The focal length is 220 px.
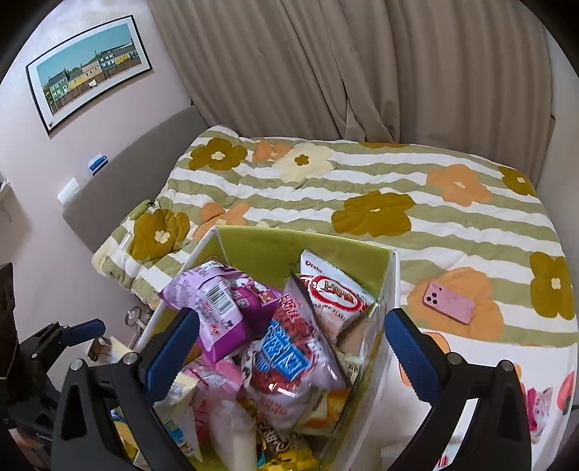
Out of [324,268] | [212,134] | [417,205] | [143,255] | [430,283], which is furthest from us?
[212,134]

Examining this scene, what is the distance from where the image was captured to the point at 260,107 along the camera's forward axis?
3.738 ft

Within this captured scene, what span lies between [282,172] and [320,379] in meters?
0.89

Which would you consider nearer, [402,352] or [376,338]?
[402,352]

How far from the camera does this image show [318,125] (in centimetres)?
113.5

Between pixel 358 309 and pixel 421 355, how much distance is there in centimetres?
19.3

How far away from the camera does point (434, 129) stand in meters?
0.81

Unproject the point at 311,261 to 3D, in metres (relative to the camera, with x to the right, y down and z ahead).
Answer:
(0.026, 0.018, 0.269)

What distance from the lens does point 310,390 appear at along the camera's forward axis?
0.14m

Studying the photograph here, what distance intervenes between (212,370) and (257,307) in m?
0.10

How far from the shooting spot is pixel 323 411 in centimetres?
17.6

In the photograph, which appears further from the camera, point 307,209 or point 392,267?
point 307,209

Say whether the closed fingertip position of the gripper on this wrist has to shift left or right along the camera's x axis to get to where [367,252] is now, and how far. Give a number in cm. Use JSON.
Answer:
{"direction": "right", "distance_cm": 8.3}

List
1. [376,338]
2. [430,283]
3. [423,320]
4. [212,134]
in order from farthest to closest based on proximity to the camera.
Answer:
[212,134], [430,283], [423,320], [376,338]

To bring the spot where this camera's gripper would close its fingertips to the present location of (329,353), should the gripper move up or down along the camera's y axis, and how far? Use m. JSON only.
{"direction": "down", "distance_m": 0.037}

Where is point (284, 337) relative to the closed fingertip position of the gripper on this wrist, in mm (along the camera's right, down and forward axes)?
(-5, 32, 28)

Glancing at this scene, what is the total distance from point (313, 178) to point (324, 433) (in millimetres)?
837

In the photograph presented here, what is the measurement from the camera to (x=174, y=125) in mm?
1029

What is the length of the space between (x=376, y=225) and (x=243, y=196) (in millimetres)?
542

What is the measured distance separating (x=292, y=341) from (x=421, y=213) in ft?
2.10

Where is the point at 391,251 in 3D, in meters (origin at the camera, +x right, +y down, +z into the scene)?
(0.106, 0.005, 0.216)

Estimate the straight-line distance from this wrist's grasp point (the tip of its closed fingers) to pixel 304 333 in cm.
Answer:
3.9

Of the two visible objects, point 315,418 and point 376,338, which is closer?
point 315,418

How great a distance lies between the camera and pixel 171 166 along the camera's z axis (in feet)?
3.37

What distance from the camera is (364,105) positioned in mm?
855

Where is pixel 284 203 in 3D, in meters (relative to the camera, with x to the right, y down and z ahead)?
(-0.021, -0.159, 0.803)

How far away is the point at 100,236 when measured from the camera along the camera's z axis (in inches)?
29.82
